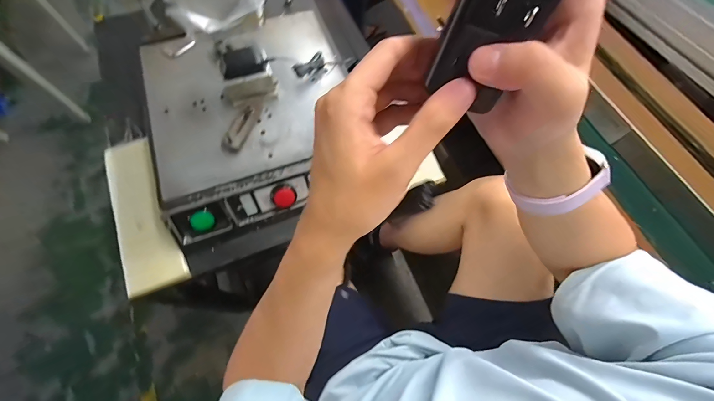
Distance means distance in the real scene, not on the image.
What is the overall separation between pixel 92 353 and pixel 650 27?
5.886 feet

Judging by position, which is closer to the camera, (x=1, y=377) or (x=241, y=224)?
(x=241, y=224)

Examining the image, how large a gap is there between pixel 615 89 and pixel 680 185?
0.19 meters

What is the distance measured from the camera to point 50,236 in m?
1.08

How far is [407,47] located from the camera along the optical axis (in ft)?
0.58

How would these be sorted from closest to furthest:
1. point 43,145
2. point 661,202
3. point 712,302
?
point 712,302
point 661,202
point 43,145

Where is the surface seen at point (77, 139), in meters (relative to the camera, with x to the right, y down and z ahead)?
(-1.148, -0.250, 1.243)

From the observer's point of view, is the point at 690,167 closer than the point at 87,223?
Yes

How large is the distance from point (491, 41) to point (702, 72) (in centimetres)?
67.2

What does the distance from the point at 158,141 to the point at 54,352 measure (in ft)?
3.40

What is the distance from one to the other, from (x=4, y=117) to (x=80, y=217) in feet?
1.83

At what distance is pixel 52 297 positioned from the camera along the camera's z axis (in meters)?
1.02

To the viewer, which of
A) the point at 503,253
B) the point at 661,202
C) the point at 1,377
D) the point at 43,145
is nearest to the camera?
the point at 503,253

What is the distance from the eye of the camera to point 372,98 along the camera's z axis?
0.17 metres

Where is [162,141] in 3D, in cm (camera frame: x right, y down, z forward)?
(-32.5, -9.9, 50.5)

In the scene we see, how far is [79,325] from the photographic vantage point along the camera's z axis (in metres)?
1.06

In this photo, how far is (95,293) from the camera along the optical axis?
1.07 meters

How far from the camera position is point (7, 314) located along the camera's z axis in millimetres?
1063

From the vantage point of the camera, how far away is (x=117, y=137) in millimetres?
613

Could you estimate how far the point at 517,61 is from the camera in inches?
5.57

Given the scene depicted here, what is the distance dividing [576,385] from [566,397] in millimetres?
13

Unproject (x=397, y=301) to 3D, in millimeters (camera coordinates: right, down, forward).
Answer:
(151, 375, 1122)

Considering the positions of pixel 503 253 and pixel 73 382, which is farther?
pixel 73 382
